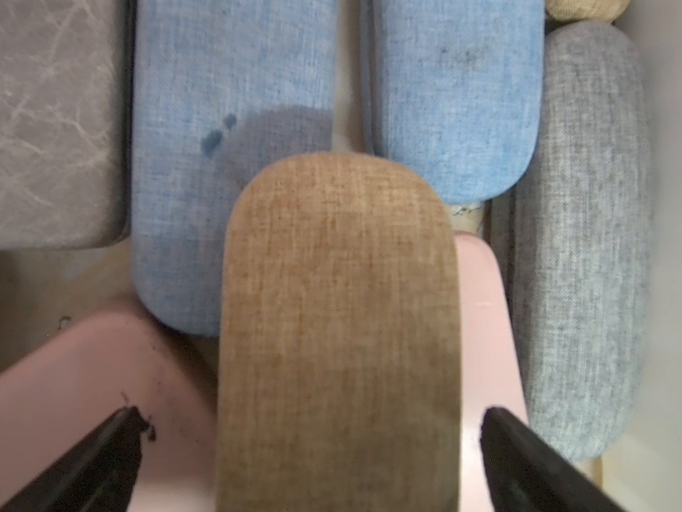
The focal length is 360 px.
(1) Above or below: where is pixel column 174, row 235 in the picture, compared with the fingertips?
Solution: above
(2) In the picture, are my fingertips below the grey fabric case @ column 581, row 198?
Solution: yes
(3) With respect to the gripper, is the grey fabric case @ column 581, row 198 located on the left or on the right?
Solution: right
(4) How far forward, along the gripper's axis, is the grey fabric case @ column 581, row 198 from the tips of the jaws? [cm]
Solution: ~6 cm
